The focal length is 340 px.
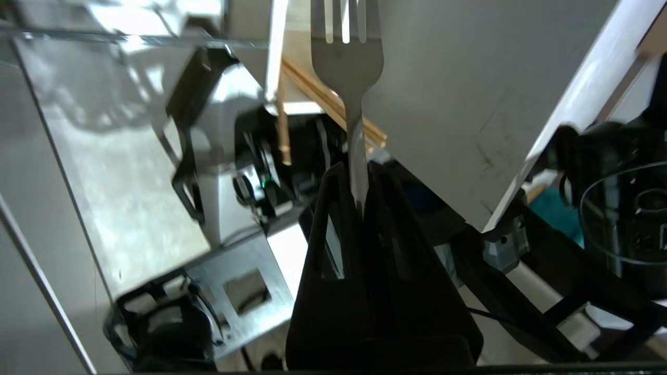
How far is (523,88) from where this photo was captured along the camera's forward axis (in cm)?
22.1

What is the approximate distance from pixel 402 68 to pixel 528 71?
0.408ft

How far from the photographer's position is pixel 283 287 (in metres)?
0.495

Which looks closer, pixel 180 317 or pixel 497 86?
pixel 497 86

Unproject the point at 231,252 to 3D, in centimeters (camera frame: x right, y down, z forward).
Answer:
(-14.1, 8.4, 46.4)

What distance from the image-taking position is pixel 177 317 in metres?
0.423

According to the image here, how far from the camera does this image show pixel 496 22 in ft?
0.755

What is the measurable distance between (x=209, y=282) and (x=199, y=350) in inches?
3.56

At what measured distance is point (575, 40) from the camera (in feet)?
0.624

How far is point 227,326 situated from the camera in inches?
18.98

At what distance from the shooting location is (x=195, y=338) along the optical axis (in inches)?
16.08

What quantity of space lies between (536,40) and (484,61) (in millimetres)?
40

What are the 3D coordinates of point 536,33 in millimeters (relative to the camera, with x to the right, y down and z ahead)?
(126, -98, 208)

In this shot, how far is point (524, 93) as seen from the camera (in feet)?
0.725

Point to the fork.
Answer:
(348,67)

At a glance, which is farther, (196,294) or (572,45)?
(196,294)

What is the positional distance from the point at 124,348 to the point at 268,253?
0.721 ft
